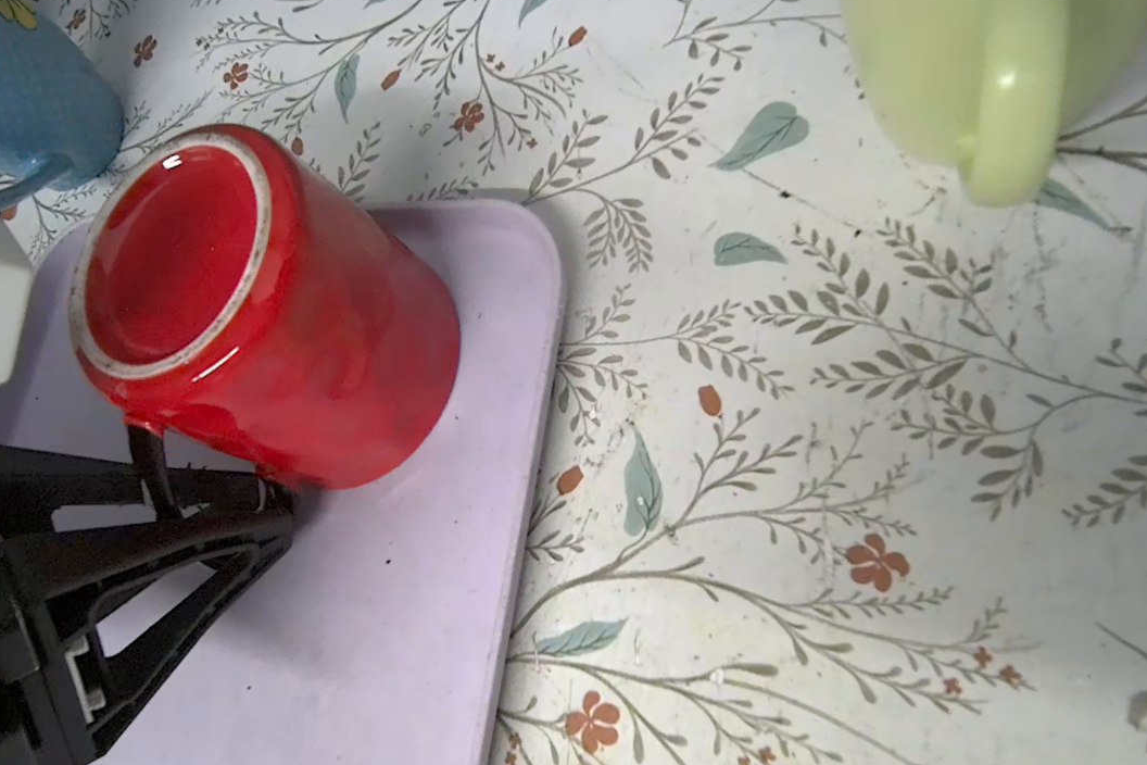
<question>How far off is the red mug seen at (279,313) from whoever took this picture, in centimetres? No need to be exact.</question>
<answer>roughly 19 cm</answer>
<question>width of the red mug seen at (279,313), in centimetres? No need to be exact.</question>
<answer>roughly 8 cm</answer>
<question>Distance from the floral table seen at (1023,574) to the red mug seen at (279,313), in centimetres? No need to be exact.</question>
<answer>roughly 20 cm</answer>
